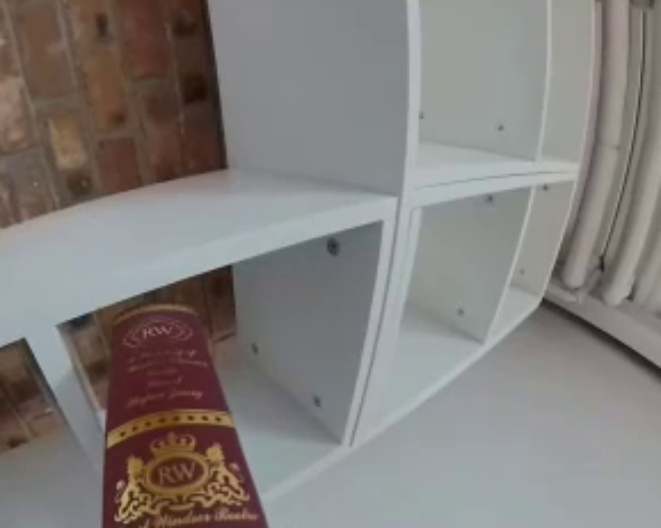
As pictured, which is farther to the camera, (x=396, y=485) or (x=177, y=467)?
(x=396, y=485)

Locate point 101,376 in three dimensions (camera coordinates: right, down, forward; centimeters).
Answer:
(-34.0, 15.8, 42.2)

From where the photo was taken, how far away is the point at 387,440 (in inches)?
30.66

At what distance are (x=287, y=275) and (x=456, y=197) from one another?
175mm

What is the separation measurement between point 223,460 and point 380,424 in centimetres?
37.1

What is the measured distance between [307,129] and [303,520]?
649mm

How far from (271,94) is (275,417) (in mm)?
350

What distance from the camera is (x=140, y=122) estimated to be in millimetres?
390

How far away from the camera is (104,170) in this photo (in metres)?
0.370

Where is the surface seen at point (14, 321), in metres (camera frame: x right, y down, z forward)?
(-0.129, 0.016, 0.104)

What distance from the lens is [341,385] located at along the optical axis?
13.43 inches

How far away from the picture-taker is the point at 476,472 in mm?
726

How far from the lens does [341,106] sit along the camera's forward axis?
0.286 meters

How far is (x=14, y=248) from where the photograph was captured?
182mm

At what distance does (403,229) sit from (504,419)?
84.9 cm

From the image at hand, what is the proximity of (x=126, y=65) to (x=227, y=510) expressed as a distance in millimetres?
470

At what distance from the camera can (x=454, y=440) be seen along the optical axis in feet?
2.641

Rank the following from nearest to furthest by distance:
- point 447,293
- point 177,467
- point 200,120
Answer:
point 177,467 < point 200,120 < point 447,293

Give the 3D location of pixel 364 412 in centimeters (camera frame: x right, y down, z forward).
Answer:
(4.4, 15.5, 35.9)

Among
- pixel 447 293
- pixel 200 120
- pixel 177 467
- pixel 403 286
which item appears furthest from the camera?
pixel 447 293

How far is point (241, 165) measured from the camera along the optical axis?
406 mm

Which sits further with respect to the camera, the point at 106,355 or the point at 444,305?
the point at 444,305

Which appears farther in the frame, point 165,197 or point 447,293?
point 447,293
